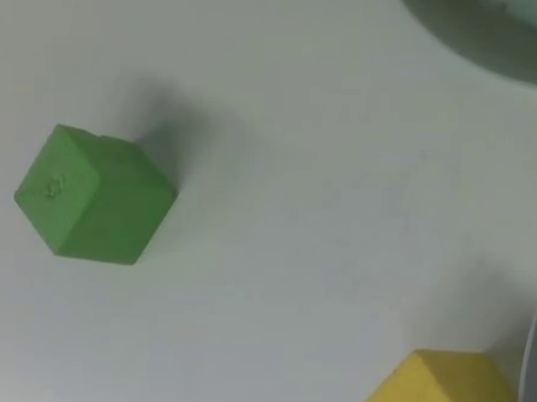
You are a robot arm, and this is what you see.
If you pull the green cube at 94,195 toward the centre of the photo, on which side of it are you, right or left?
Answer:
right
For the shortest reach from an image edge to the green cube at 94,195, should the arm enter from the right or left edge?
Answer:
left
